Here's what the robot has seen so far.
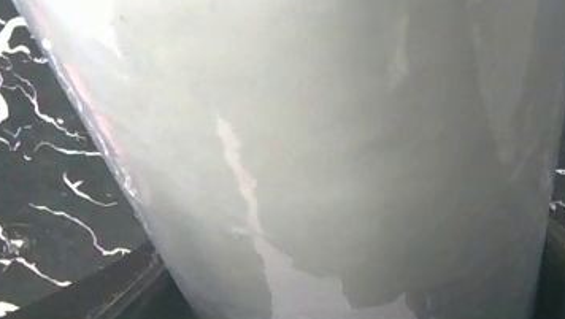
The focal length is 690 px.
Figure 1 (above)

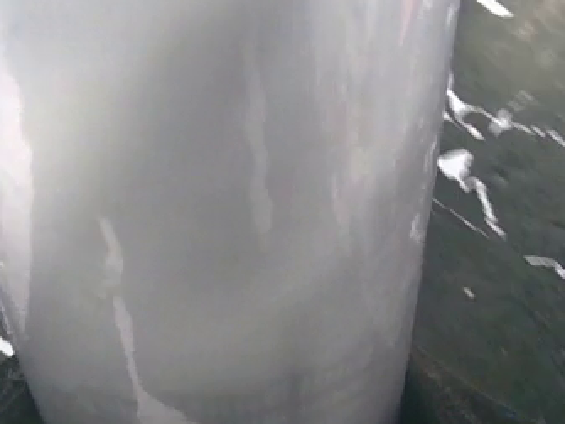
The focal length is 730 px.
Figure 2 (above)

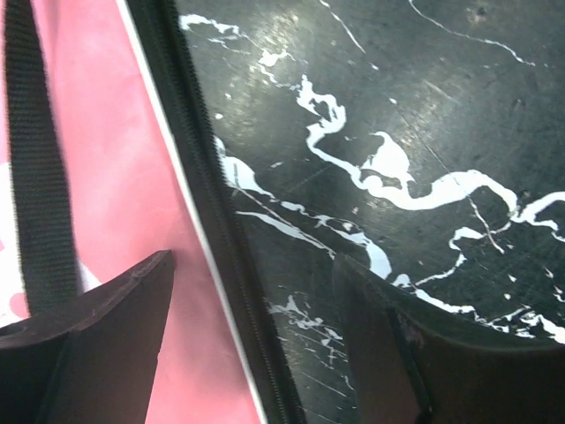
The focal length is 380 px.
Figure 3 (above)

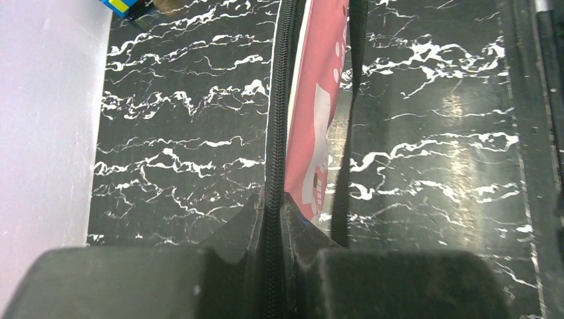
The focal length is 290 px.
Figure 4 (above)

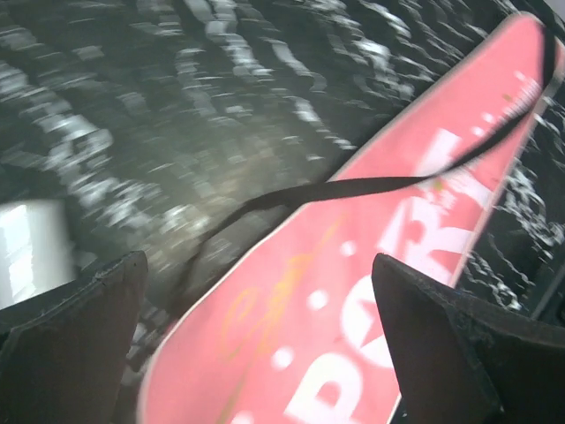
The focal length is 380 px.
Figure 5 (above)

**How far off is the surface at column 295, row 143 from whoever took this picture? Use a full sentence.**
Seen from the camera, the surface at column 295, row 143 lies at a depth of 0.437 metres.

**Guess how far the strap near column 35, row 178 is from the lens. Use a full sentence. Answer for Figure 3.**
Seen from the camera, the strap near column 35, row 178 lies at a depth of 0.136 metres.

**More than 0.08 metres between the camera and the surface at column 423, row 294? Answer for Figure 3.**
Yes

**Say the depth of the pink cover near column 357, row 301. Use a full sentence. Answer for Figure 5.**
From where the picture was taken, the pink cover near column 357, row 301 is about 0.397 metres away.

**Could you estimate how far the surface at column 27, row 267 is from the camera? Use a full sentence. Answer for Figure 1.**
The z-distance from the camera to the surface at column 27, row 267 is 0.350 metres.

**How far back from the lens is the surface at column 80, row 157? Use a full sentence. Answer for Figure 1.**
The scene depth at the surface at column 80, row 157 is 0.320 metres.

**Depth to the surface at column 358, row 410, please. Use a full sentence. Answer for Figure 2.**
The surface at column 358, row 410 is at a depth of 0.096 metres.

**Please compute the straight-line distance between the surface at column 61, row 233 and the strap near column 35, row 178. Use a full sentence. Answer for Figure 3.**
The estimated distance from the strap near column 35, row 178 to the surface at column 61, row 233 is 0.023 metres.

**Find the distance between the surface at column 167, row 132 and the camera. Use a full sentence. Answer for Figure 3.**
The camera sees the surface at column 167, row 132 at a depth of 0.137 metres.

